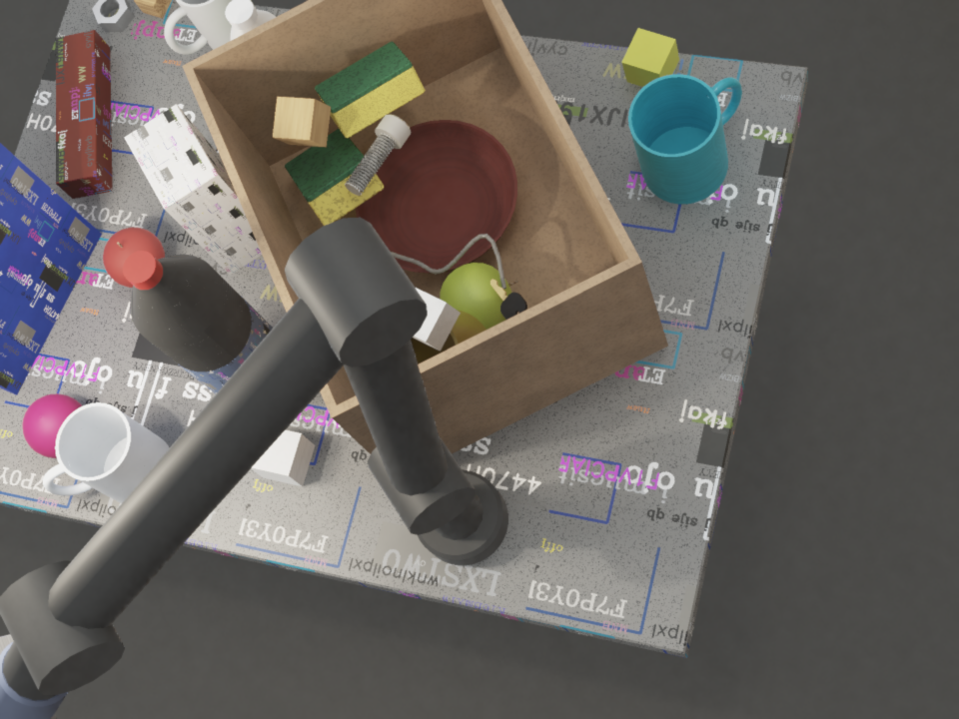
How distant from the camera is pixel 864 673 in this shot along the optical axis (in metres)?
2.111

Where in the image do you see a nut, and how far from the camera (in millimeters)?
(114,21), 1787 millimeters

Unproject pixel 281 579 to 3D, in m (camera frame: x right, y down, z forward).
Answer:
(-0.297, 0.330, 2.335)

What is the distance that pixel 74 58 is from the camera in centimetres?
175.6

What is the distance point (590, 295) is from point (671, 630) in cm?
33.3

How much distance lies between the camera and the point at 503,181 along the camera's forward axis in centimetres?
161.1

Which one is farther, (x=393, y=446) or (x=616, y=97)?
(x=616, y=97)

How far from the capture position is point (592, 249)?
1586 millimetres

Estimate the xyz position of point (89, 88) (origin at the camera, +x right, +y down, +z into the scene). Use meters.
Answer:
(-0.435, -0.303, 1.739)

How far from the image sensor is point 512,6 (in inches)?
101.07

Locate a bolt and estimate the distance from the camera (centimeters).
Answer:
(386, 141), 153.7 centimeters

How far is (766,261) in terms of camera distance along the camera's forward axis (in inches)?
60.87

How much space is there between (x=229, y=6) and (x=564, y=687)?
108.5cm

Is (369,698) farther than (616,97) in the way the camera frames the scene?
Yes

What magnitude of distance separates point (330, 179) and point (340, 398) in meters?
0.268

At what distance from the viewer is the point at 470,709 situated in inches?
87.06

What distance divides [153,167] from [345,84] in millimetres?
206

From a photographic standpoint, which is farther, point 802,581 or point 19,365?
point 802,581

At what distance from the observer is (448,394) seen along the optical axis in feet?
4.641
